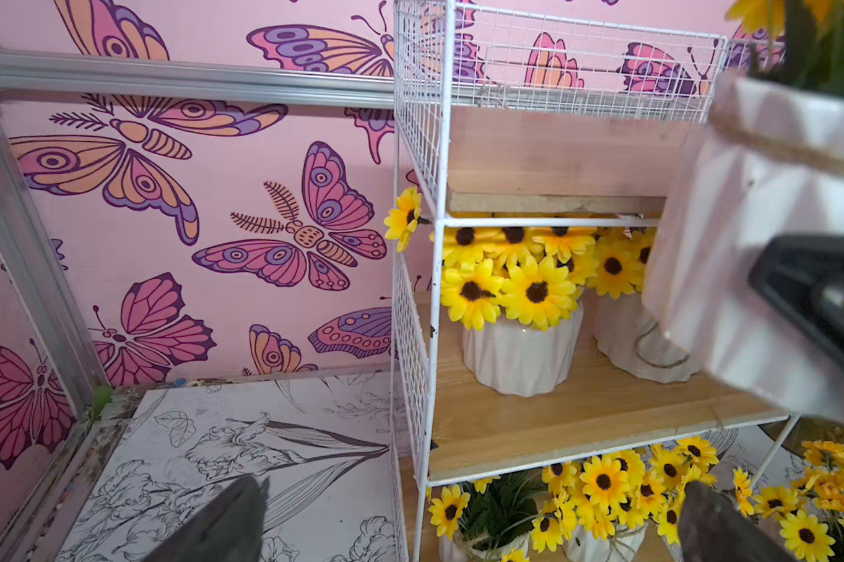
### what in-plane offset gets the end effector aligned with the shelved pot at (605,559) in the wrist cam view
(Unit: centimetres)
13.4 right, 34.7 down

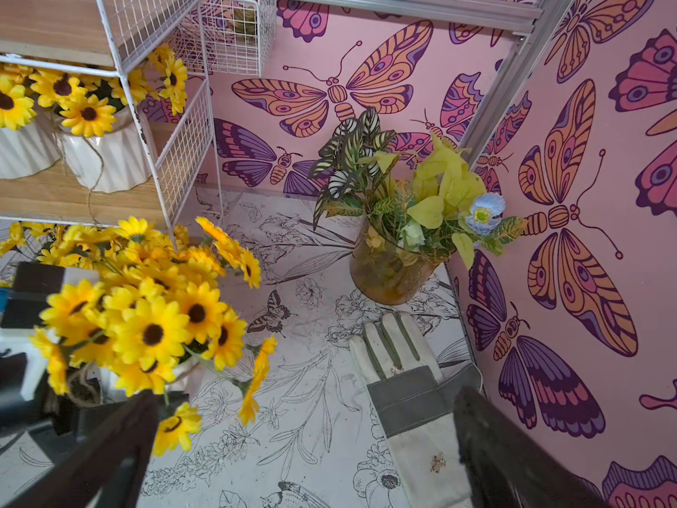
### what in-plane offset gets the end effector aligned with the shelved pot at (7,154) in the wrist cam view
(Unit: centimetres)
32.7 left, 1.4 up

